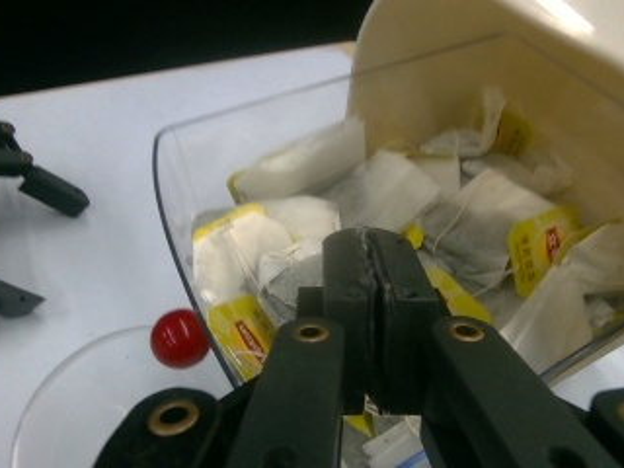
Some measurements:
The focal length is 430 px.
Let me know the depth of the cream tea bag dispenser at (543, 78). 17.7 centimeters.
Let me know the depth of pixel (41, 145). 35.4 centimeters.
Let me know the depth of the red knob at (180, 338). 11.9 centimeters.
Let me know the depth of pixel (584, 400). 25.9 centimeters.
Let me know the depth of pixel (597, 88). 16.0 centimeters.
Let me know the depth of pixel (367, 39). 15.1 centimeters.
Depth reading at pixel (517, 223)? 14.6 centimeters.
